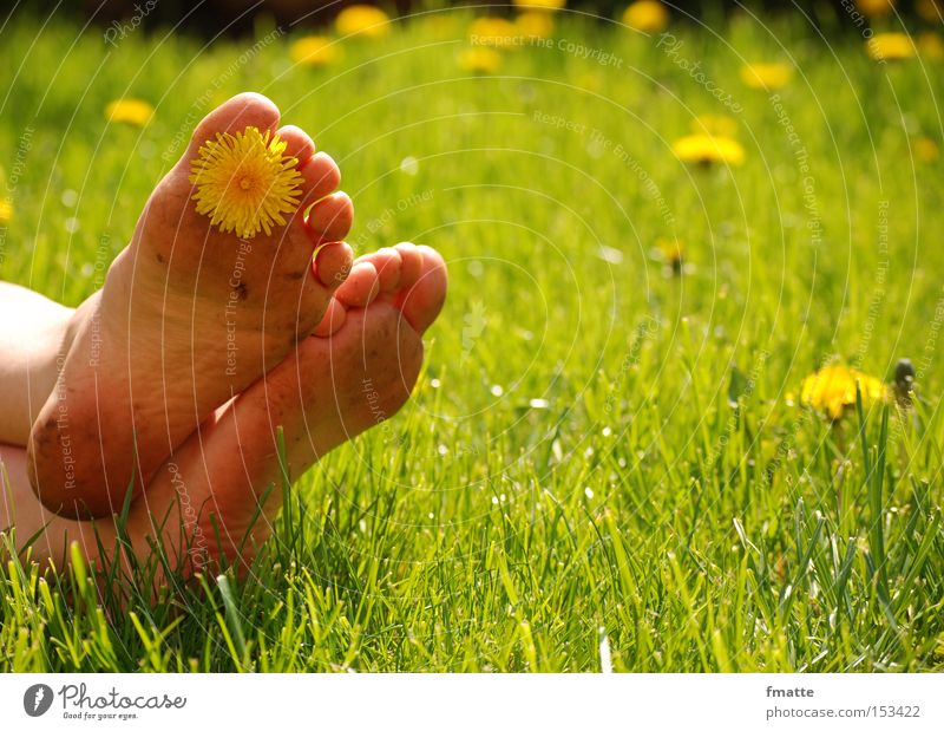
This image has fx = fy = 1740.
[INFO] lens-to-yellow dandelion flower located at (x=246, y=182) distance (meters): 0.748
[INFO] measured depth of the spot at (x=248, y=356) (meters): 0.776
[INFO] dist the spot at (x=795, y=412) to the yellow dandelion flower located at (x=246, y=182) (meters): 0.331
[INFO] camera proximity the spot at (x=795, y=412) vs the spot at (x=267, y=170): spot at (x=267, y=170)
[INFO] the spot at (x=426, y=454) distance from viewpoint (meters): 0.887
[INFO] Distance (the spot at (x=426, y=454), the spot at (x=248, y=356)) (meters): 0.143
